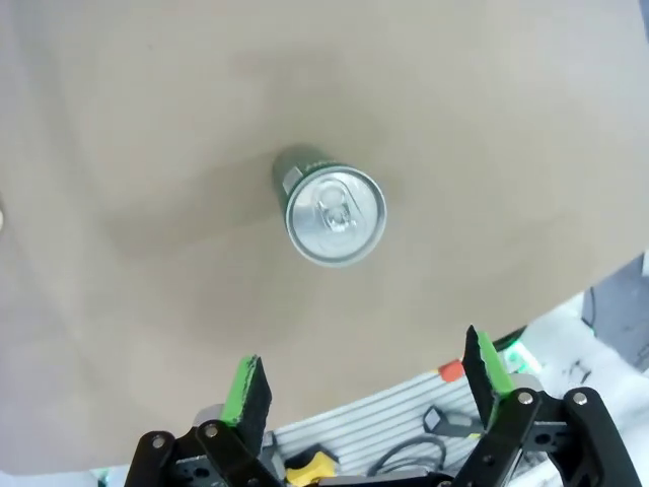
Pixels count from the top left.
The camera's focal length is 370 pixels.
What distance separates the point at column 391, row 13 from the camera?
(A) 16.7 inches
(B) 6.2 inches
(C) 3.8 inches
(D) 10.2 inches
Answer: (D) 10.2 inches
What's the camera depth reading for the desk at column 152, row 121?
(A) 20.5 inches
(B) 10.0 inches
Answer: (B) 10.0 inches
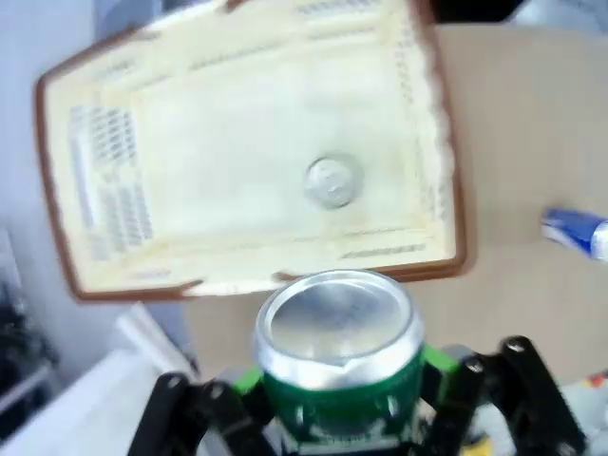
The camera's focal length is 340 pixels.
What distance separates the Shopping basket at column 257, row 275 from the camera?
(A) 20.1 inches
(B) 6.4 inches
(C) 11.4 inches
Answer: (C) 11.4 inches
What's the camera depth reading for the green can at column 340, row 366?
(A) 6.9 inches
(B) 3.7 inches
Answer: (B) 3.7 inches
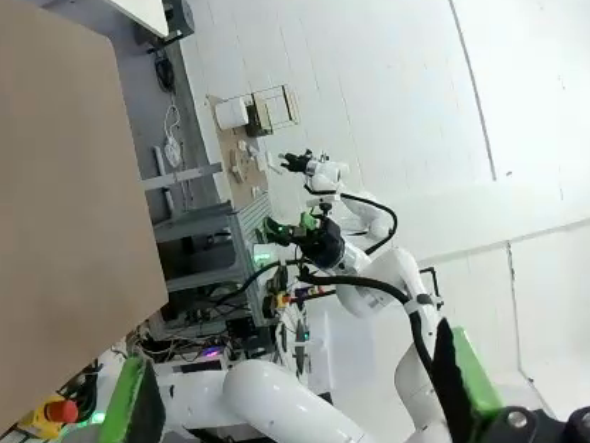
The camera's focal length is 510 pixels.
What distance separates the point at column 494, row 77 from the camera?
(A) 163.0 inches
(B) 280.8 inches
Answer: (A) 163.0 inches
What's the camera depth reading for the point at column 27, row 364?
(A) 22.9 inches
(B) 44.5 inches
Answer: (A) 22.9 inches
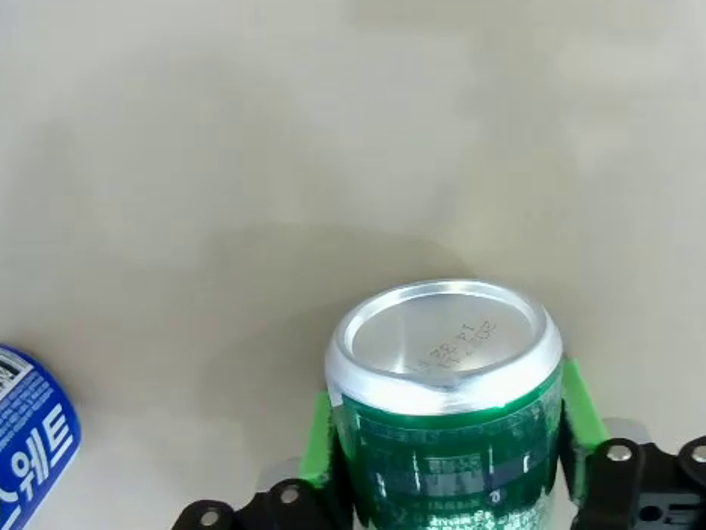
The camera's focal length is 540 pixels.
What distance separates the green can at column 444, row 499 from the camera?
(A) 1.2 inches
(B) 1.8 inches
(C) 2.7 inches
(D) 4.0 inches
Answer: (D) 4.0 inches
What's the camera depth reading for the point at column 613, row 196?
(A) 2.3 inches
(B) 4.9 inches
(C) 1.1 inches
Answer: (B) 4.9 inches
